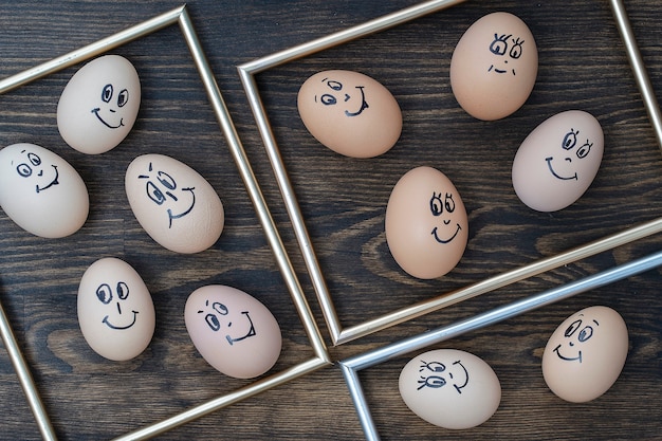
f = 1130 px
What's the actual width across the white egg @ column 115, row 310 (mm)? 40 mm
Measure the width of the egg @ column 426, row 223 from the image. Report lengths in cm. 4.4 cm
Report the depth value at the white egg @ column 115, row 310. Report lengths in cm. 59.3 cm
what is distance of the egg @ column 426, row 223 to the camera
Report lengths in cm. 58.7 cm
